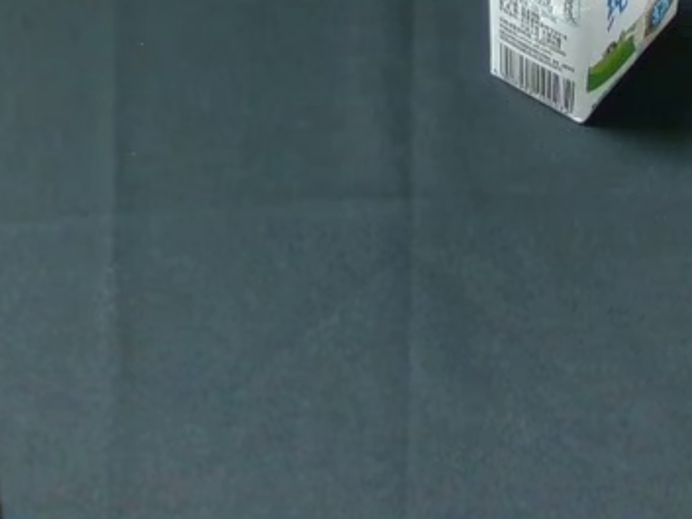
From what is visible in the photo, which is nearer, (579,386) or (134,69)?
(579,386)

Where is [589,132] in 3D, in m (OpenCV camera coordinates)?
(0.084, -0.044, 0.406)

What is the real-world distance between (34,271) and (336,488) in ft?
0.410

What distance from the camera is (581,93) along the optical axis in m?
0.397

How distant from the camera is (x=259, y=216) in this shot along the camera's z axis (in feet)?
1.316

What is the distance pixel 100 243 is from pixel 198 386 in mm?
63

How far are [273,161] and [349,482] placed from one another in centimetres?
11.7

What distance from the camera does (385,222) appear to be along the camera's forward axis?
0.396 meters

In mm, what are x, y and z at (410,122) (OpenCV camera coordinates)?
(22, -48, 414)

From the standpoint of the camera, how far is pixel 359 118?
1.366 feet

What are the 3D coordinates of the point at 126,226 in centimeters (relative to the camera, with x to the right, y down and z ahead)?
(-7.3, -1.1, 40.4)

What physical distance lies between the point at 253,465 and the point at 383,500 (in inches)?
1.58

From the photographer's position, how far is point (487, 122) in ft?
1.350

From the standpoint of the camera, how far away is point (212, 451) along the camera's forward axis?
1.196 feet

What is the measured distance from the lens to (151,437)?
1.211 ft

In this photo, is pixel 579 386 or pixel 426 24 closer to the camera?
pixel 579 386

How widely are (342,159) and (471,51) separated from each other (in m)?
0.065

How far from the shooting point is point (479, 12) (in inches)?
17.12

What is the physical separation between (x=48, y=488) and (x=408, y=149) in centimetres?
31.0

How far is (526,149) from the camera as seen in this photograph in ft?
1.328

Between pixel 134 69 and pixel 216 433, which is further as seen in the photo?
pixel 134 69
